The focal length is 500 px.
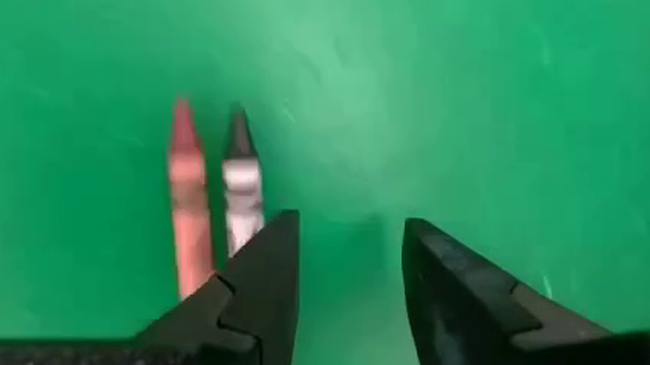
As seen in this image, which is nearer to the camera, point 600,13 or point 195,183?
point 195,183

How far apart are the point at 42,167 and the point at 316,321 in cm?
7.7

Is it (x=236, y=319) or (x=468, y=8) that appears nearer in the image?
(x=236, y=319)

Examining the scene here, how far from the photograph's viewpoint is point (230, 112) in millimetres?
120

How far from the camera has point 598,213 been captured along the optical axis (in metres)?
0.143

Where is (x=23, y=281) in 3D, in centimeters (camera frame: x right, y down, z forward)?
(-7.1, 2.3, 11.5)

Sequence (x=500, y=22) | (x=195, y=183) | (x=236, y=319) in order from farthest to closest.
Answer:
(x=500, y=22)
(x=195, y=183)
(x=236, y=319)

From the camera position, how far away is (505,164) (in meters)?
0.136

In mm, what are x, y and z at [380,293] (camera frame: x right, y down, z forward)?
(14, 29, 132)

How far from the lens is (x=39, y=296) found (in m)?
0.116

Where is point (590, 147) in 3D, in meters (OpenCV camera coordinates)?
(0.074, -0.010, 0.142)

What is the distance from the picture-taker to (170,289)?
0.398 feet

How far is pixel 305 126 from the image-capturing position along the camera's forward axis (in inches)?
4.91

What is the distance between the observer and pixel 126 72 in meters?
0.115

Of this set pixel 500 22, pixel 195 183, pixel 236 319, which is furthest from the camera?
pixel 500 22

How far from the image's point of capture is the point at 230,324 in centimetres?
6.2

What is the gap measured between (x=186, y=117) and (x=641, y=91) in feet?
0.412

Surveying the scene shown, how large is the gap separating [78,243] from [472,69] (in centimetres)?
10.9

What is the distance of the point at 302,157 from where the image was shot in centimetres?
12.5

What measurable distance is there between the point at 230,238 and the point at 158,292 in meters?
0.024

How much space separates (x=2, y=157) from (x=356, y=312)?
94mm

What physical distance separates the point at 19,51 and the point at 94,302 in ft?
0.203

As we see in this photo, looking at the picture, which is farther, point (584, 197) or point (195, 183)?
point (584, 197)
